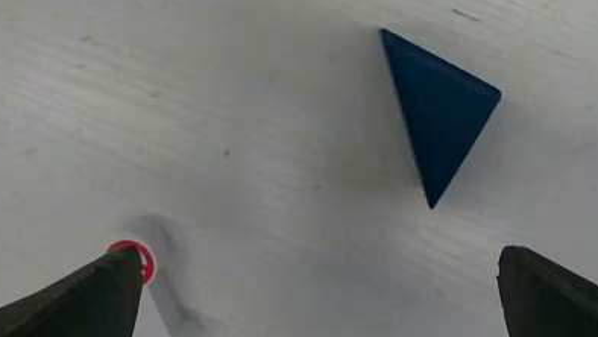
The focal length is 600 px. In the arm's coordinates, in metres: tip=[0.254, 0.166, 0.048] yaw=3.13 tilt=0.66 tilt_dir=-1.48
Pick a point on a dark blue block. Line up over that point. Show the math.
Dark blue block: at (446, 105)
Going straight down, the gripper lands at: (338, 189)
Offset right in the image: about 0.032 m
Offset up in the image: about 0.032 m
Image right, in the arm's axes = (cos(yaw), sin(yaw)) = (cos(3.13), sin(3.13)) = (-1.000, 0.012)
Image up, in the arm's axes = (-sin(yaw), cos(yaw)) = (-0.012, -1.000)
Move = offset right * image right + offset up * image up = 0.032 * (-1.000, 0.012) + 0.032 * (-0.012, -1.000) = (-0.032, -0.032) m
New position = tip + move = (0.254, 0.166) + (-0.032, -0.032) = (0.222, 0.134) m
Length of the move = sqrt((-0.032)^2 + (-0.032)^2) = 0.045 m
Lined up to begin with (within 0.02 m)? 0.045 >= 0.02, so no
